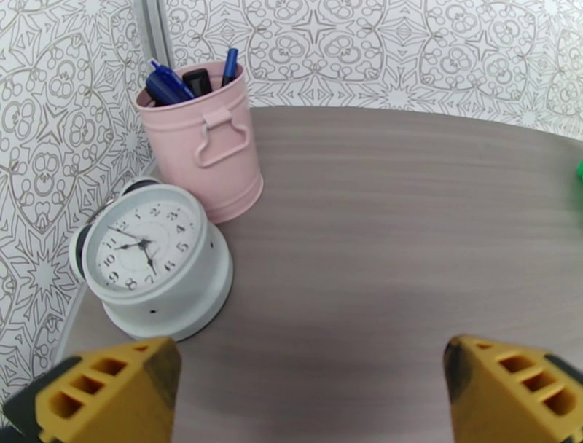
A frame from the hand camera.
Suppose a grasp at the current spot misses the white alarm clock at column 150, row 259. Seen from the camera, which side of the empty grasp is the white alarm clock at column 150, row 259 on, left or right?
left
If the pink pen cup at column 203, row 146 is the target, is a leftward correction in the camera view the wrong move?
no
